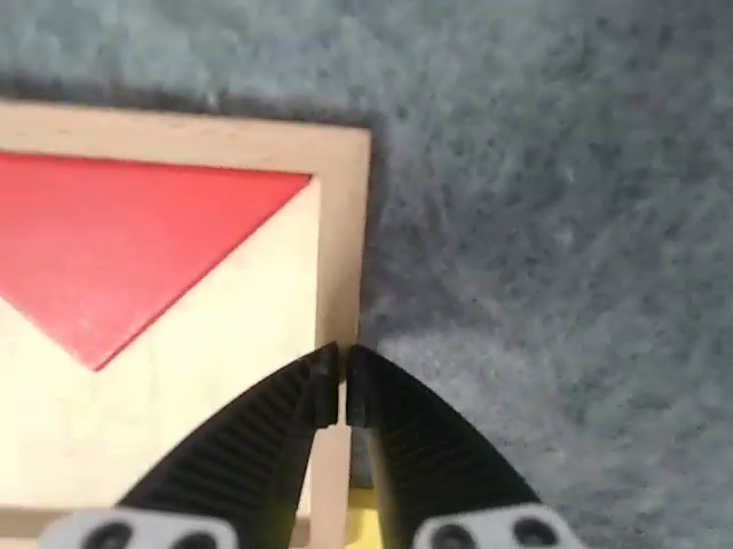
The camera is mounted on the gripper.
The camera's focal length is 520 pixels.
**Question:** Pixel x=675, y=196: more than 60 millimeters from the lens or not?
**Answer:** yep

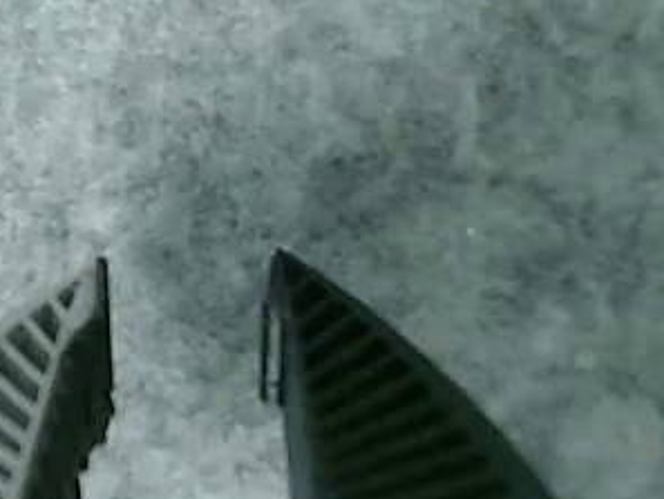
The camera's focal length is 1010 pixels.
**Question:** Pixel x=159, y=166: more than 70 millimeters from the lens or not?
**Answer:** yep

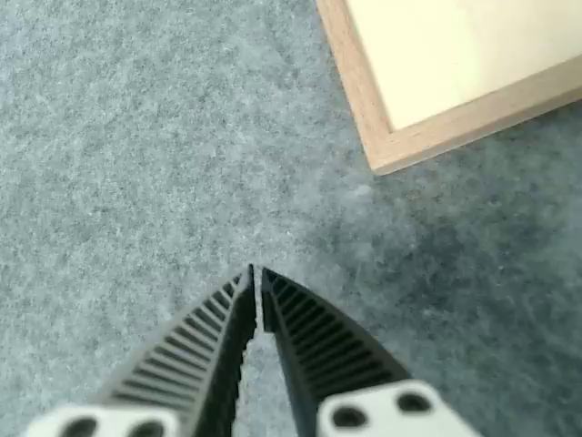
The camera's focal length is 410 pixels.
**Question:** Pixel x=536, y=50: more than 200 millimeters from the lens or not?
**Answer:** nope

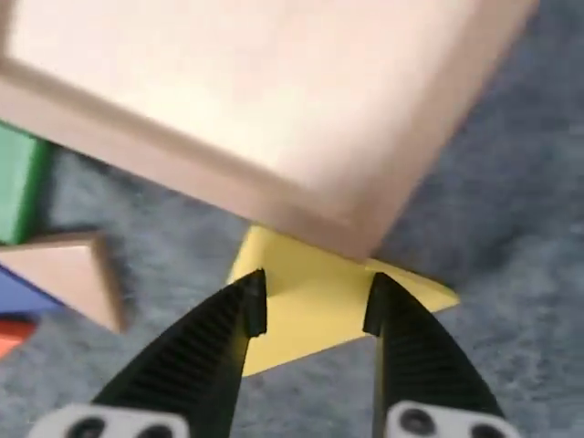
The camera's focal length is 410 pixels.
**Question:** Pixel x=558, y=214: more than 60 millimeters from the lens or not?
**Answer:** yep

